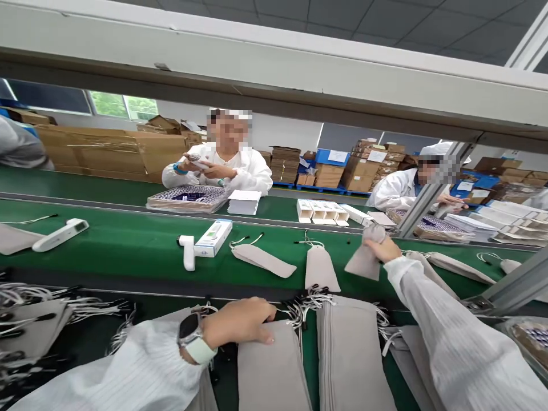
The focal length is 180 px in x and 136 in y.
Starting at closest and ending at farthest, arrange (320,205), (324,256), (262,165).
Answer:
(324,256)
(320,205)
(262,165)

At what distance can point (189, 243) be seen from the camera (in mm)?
492

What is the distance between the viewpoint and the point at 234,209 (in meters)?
0.726

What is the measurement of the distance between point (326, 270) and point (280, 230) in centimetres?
25.1

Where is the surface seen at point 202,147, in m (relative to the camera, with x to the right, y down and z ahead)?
(-0.352, -0.379, 0.929)

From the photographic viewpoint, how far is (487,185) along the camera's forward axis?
3288 mm

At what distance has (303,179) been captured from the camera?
339.2cm

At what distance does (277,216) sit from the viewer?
955mm

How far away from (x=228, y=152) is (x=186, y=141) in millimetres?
597

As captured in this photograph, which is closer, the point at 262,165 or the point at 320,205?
the point at 320,205

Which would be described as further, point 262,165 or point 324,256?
point 262,165

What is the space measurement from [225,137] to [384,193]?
3.032ft

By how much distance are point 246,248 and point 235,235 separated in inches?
5.49

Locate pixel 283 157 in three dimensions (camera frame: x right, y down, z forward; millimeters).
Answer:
(186, -1159, 3292)

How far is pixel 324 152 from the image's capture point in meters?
3.086

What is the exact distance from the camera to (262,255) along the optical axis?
463 mm

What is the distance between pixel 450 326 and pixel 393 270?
119 mm

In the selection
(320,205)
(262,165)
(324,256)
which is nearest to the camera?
(324,256)

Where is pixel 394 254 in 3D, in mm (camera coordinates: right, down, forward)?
(271, 146, 371)

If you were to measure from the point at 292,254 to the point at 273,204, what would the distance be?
51.5cm

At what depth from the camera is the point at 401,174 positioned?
3.156ft

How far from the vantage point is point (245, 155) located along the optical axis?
0.960m
